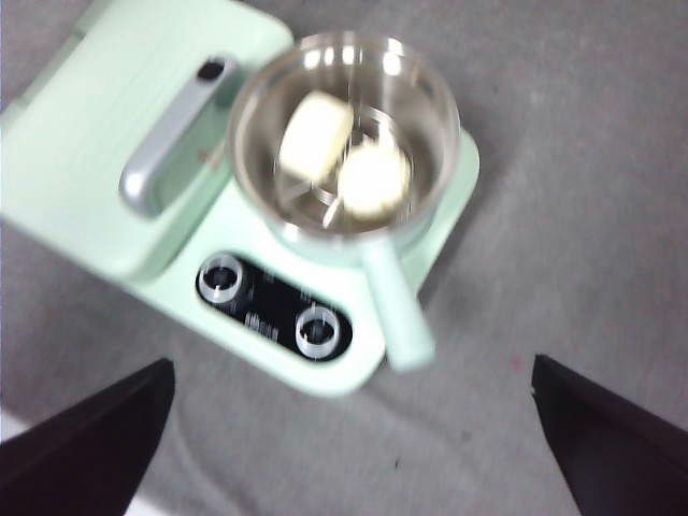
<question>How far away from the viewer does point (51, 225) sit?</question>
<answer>37 centimeters</answer>
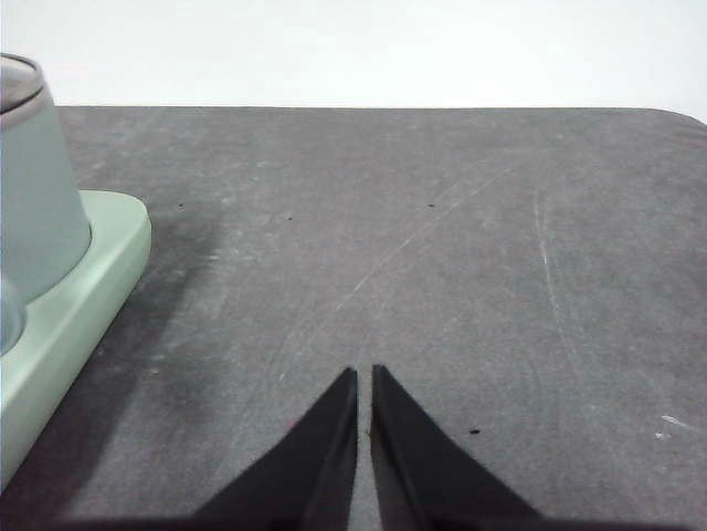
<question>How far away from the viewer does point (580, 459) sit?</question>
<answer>23 centimeters</answer>
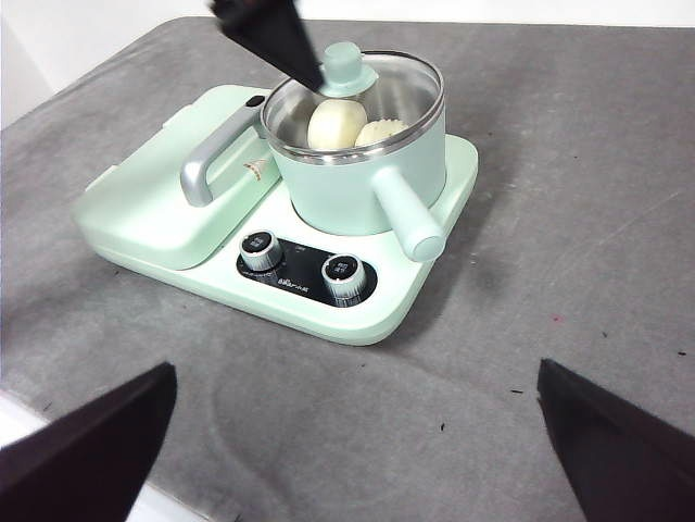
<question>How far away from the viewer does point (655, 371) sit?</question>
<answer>36 centimeters</answer>
